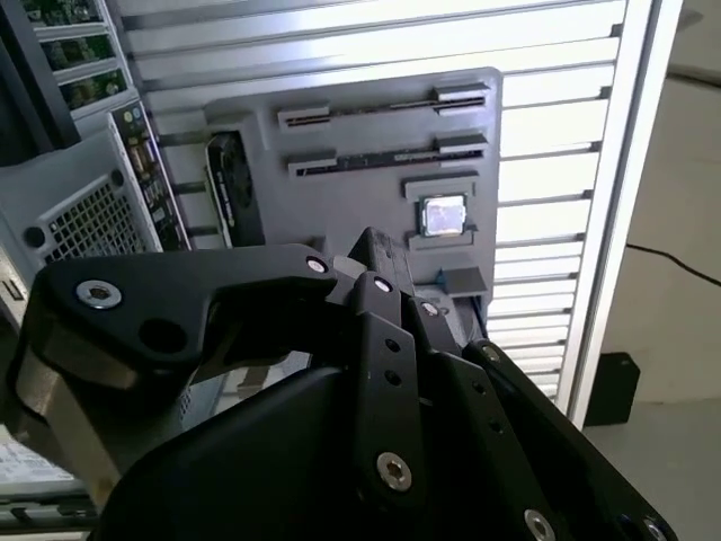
### Is it the spot at (696, 205) or the ram located at (383, 159) that's farther from the camera?
the spot at (696, 205)

### distance from camera to the processor chip located at (443, 213)? Report lengths in inches.
13.9 inches

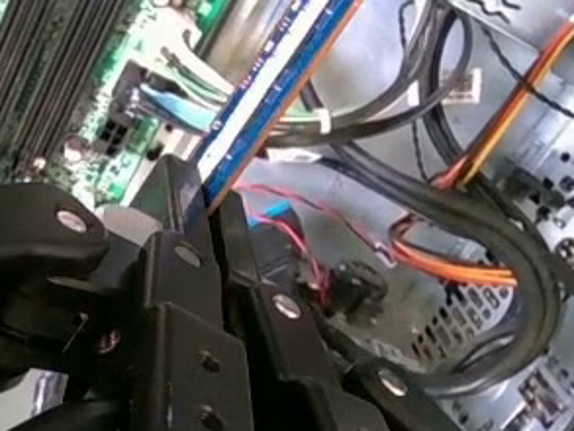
### Is it the spot at (475, 114) or the ram located at (302, 34) that's farther from the camera?
the spot at (475, 114)

### distance from camera to the spot at (396, 398)? Report lengths in inches.
4.5 inches

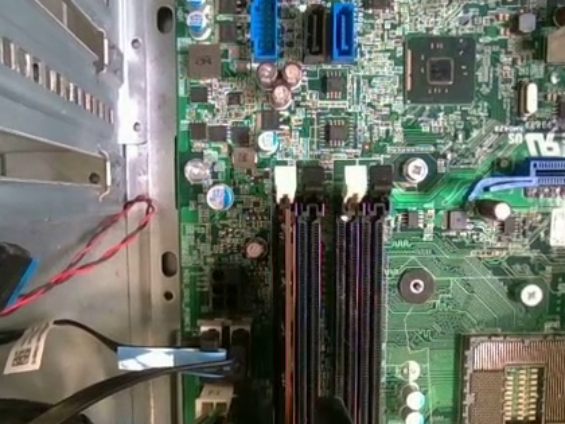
### Is it the spot at (162, 329) or the spot at (198, 373) that's farther from the camera?
the spot at (162, 329)

### distance from camera to the spot at (470, 72)? Report lengths in inches.
7.1 inches

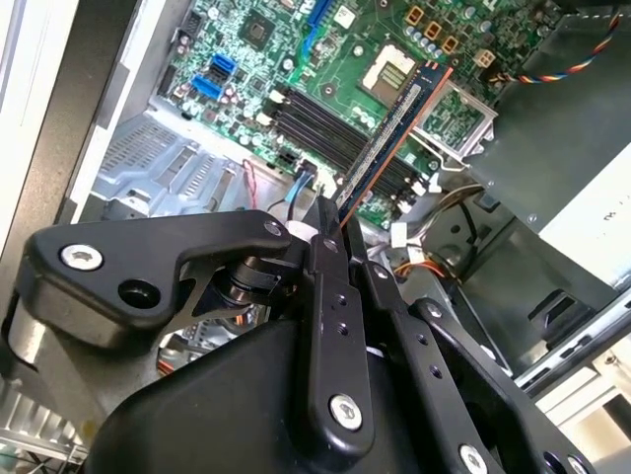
### Is it the ram located at (394, 133) or the spot at (182, 58) that's farther from the camera?
the spot at (182, 58)

### distance from camera to the spot at (33, 206)? Report lengths in inches.
7.8 inches

